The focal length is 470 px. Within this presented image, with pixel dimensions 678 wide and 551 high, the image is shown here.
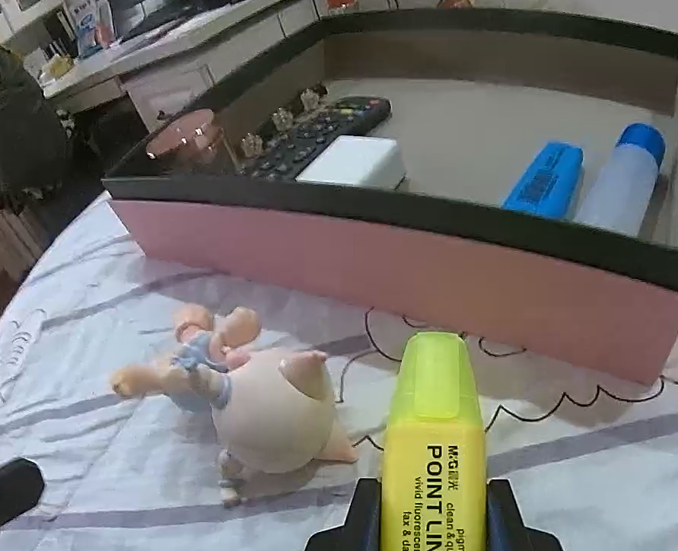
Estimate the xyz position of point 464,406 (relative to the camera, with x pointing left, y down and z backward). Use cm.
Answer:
(-3.1, 3.2, -11.1)

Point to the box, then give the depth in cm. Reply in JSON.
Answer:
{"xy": [409, 260], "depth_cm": 15.7}

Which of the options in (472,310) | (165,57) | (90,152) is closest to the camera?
(472,310)

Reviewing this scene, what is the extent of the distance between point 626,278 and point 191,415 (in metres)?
0.165

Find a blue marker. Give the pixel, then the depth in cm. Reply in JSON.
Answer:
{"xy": [545, 176], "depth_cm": 19.1}

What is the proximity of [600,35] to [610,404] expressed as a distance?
0.252m

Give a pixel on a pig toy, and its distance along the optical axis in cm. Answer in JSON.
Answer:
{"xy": [272, 420], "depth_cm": 12.5}

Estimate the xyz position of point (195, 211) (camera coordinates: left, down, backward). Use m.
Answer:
(0.066, -0.031, -0.208)

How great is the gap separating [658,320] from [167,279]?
9.09 inches

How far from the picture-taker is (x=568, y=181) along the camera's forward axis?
0.190 m

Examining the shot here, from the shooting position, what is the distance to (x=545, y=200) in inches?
7.09

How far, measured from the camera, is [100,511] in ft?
0.523

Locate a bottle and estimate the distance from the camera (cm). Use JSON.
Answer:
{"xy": [625, 176], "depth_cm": 16.9}

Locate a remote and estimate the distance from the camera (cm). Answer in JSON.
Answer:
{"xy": [317, 135], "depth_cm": 27.4}

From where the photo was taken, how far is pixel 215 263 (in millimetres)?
235

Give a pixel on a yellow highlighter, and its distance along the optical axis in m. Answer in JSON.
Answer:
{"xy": [435, 542], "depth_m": 0.089}

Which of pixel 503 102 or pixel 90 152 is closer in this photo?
pixel 503 102

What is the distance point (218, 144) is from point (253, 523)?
0.653 feet

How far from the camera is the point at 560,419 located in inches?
5.18

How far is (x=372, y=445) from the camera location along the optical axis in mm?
146

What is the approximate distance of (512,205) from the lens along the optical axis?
0.183 m

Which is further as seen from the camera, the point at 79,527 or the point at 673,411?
the point at 79,527

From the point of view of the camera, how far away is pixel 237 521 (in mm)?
141
